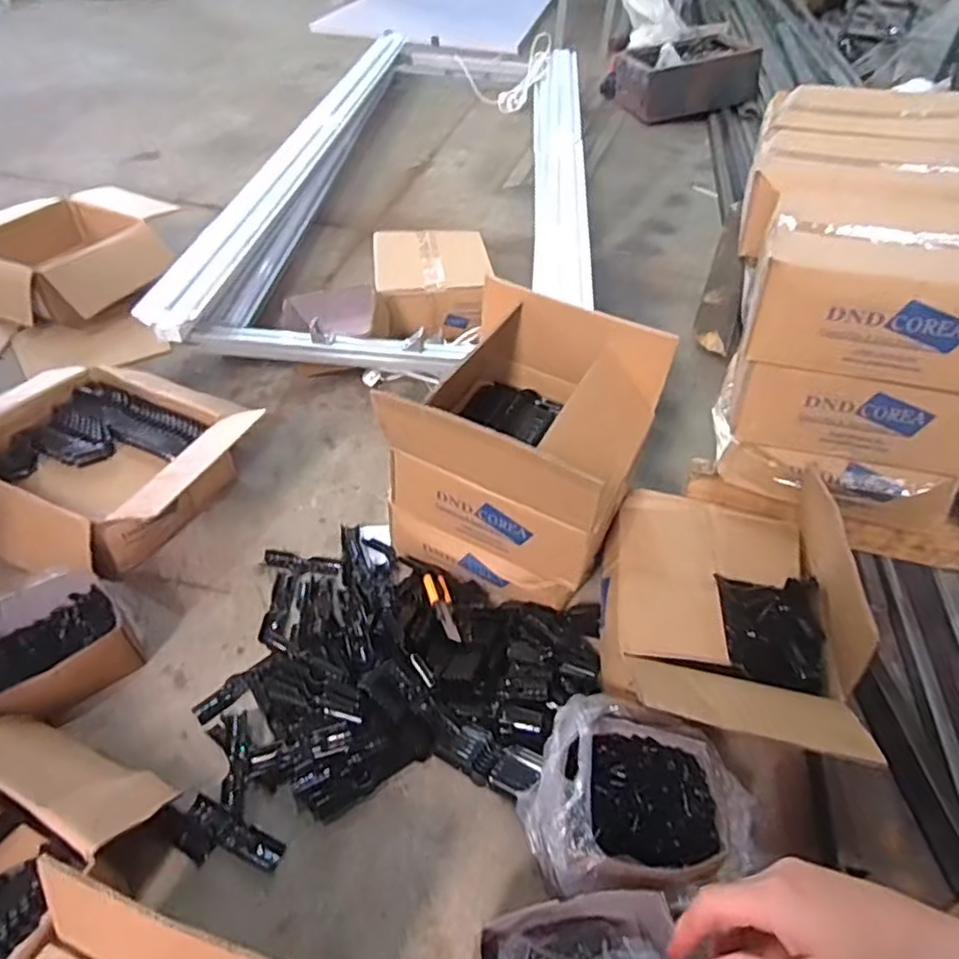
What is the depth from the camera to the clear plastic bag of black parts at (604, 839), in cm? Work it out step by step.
Opposite edges: (516, 802), (755, 802)
True span parallel to the image plane ≈ 28.2 cm
Span in pixels = 755 − 516 = 239 px
Focal length ≈ 660 px
Depth = focal length × true span ÷ span in pixels = 660 × 28.2 ÷ 239 = 77.9 cm
